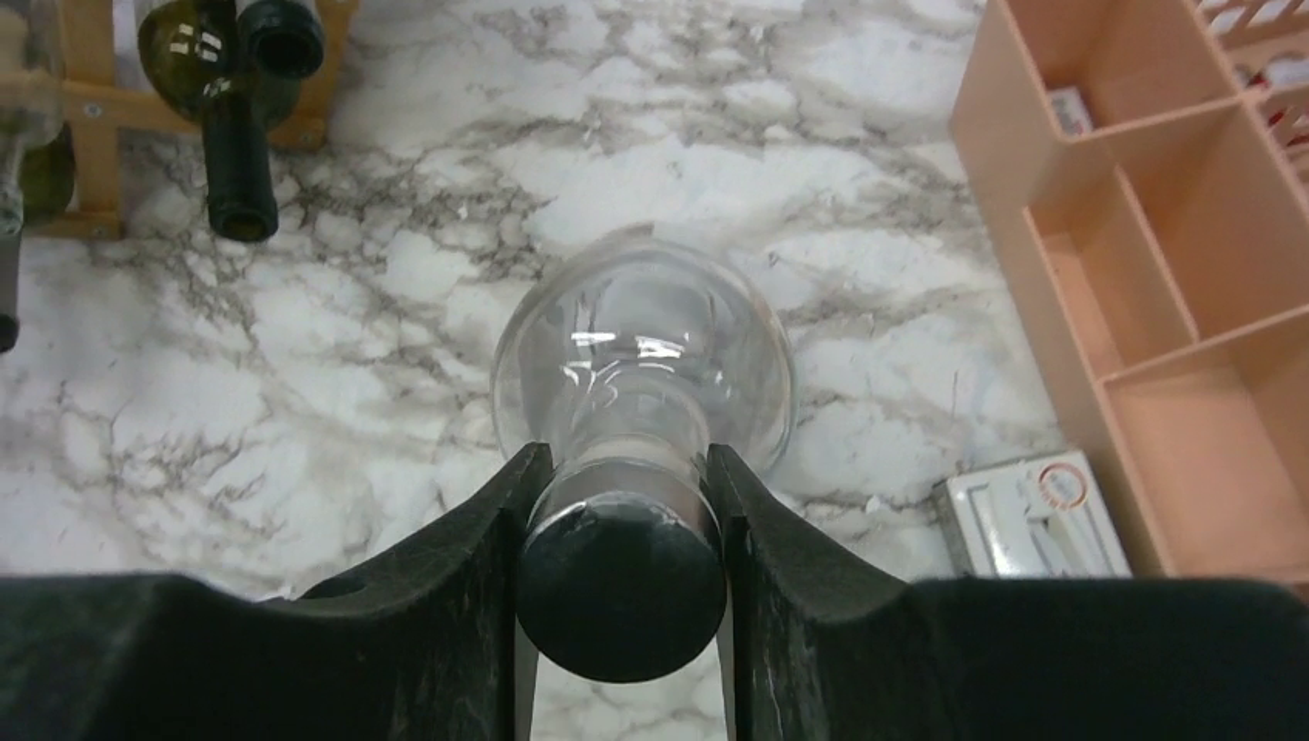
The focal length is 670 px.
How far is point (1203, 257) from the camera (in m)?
0.267
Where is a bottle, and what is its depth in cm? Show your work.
Position in the image: (287, 45)
Edge pixels: (241, 40), (324, 40)
Span in the image = 324 - 241 = 83 px
Physical span ≈ 2.9 cm
Distance from the camera = focal length * physical span / span in the image = 670 * 2.9 / 83 = 23.4 cm
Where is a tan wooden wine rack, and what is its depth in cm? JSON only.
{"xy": [107, 108], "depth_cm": 35.6}
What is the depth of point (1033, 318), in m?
0.301
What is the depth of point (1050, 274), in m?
0.277
